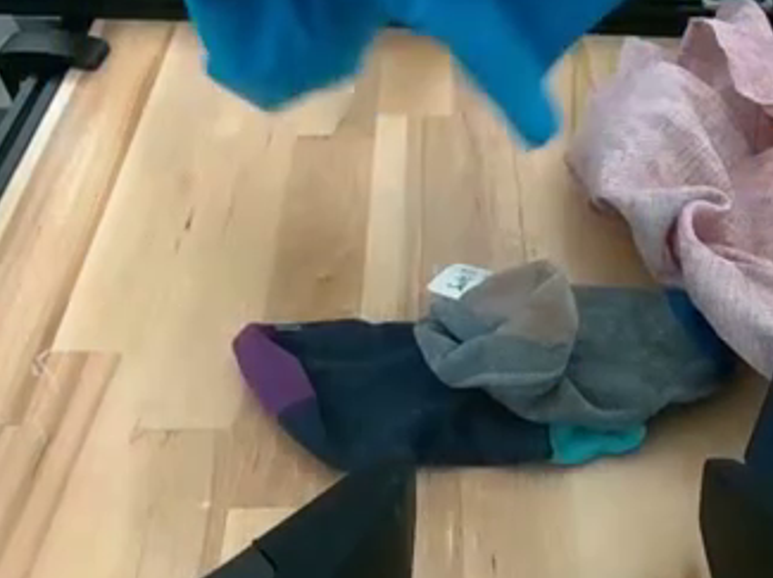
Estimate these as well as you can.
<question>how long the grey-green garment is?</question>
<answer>12.2 centimetres</answer>
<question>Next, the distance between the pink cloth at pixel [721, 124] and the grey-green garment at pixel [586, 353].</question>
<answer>16.9 centimetres</answer>
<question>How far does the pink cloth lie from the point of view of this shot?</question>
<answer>39.7 centimetres</answer>
